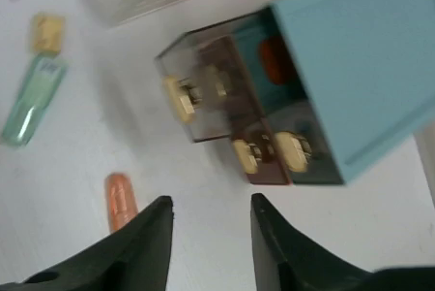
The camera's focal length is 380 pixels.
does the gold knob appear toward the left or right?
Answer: right
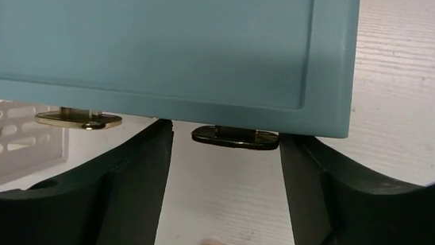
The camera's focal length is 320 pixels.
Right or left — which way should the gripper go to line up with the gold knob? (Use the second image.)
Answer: left
